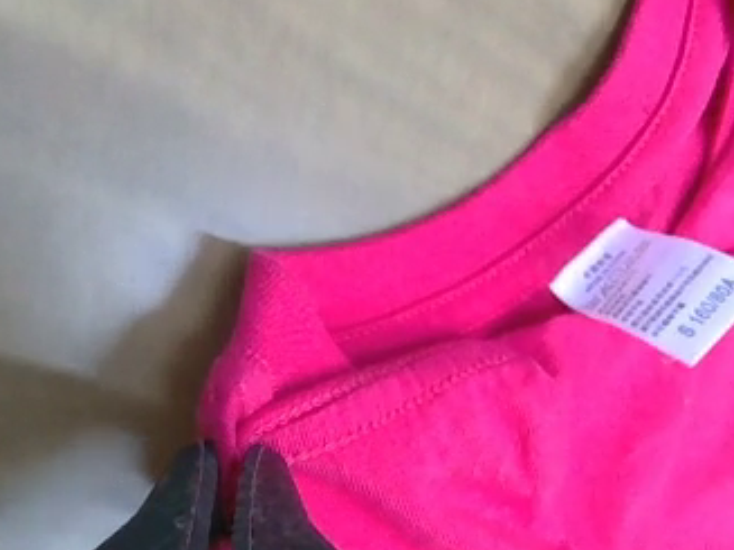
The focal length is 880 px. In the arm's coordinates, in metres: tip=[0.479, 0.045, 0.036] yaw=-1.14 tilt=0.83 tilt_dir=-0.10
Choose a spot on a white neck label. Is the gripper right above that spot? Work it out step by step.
White neck label: at (661, 292)
Spot straight below the gripper: (190, 437)
Gap right in the picture ≈ 0.104 m
Gap up in the picture ≈ 0.023 m
Picture right, in the arm's axes = (cos(yaw), sin(yaw)) = (cos(-1.14), sin(-1.14)) = (0.418, -0.909)
Picture up, in the arm's axes = (-sin(yaw), cos(yaw)) = (0.909, 0.418)
Move = gap right * picture right + gap up * picture up = 0.104 * (0.418, -0.909) + 0.023 * (0.909, 0.418) = (0.064, -0.085) m
Goal = tip + move = (0.479, 0.045) + (0.064, -0.085) = (0.543, -0.040) m
Length of the move = sqrt(0.064^2 + (-0.085)^2) = 0.106 m
Lined up (within 0.02 m)? 0.106 >= 0.02, so no
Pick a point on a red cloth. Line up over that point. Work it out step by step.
Red cloth: at (622, 468)
Spot straight below the gripper: (190, 437)
Gap right in the picture ≈ 0.104 m
Gap up in the picture ≈ -0.019 m
Picture right, in the arm's axes = (cos(yaw), sin(yaw)) = (cos(-1.14), sin(-1.14)) = (0.418, -0.909)
Picture up, in the arm's axes = (-sin(yaw), cos(yaw)) = (0.909, 0.418)
Move = gap right * picture right + gap up * picture up = 0.104 * (0.418, -0.909) + (-0.019) * (0.909, 0.418) = (0.026, -0.102) m
Goal = tip + move = (0.479, 0.045) + (0.026, -0.102) = (0.505, -0.057) m
Length of the move = sqrt(0.026^2 + (-0.102)^2) = 0.105 m
Lined up to begin with (within 0.02 m)? 0.105 >= 0.02, so no
